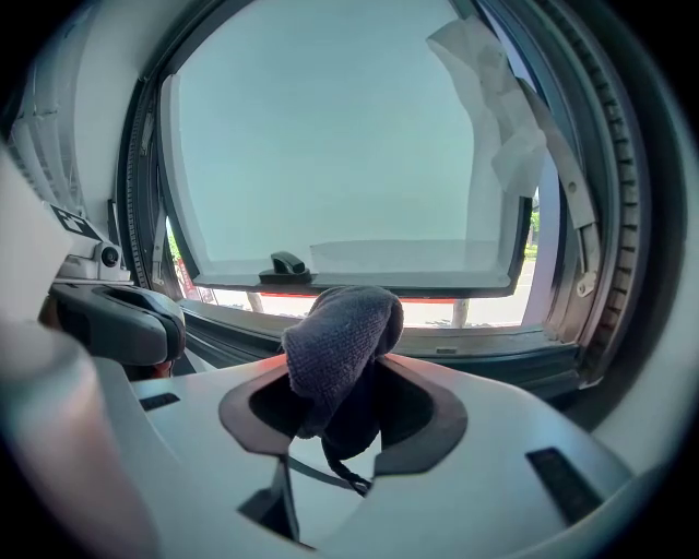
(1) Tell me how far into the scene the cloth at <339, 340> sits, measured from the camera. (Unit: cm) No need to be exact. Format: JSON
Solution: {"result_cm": 7}
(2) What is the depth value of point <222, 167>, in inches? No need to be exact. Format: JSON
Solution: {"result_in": 11}
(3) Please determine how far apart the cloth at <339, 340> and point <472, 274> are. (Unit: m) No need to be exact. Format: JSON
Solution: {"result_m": 0.26}
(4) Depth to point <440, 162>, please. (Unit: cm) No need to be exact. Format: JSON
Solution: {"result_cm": 18}
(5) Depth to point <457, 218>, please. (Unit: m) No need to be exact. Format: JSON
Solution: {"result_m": 0.21}
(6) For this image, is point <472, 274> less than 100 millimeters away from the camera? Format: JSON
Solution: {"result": false}
